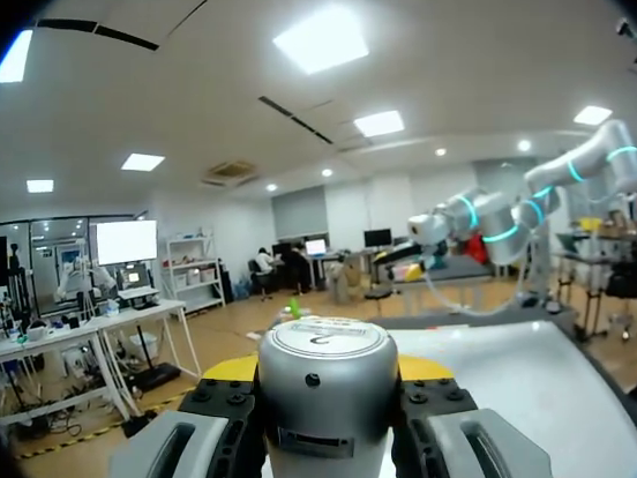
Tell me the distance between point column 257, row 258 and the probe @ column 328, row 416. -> About 603cm
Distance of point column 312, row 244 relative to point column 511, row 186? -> About 483cm
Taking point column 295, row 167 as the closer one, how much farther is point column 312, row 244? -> About 127cm
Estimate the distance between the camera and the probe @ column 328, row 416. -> About 7cm
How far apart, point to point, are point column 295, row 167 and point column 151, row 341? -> About 382cm
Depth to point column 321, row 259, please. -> About 548cm
